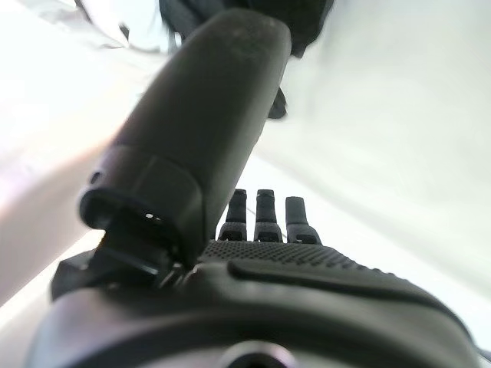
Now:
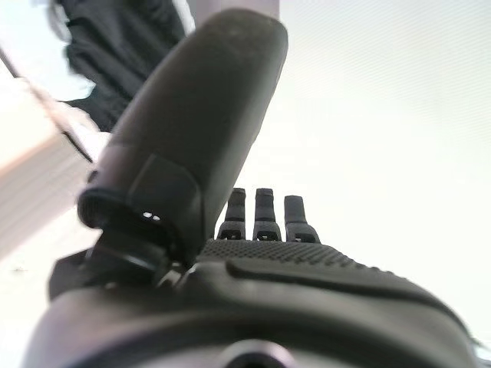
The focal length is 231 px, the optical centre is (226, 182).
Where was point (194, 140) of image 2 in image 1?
on the gripper
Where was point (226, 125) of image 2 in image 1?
on the gripper
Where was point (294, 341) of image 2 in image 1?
on the gripper
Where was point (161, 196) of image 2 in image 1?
on the gripper
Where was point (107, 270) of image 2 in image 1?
on the gripper
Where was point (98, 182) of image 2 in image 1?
on the gripper
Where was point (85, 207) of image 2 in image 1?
on the gripper
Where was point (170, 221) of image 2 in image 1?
on the gripper
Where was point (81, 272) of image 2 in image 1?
on the gripper
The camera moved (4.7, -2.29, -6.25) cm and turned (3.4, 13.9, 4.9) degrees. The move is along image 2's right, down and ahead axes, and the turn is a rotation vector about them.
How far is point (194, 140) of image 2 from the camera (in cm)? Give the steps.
Same point in image 1: it moves with the camera, so can't triangulate
Depth by eye: about 5.9 cm
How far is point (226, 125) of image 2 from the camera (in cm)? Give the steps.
Same point in image 1: it moves with the camera, so can't triangulate
Depth by eye: about 6.4 cm
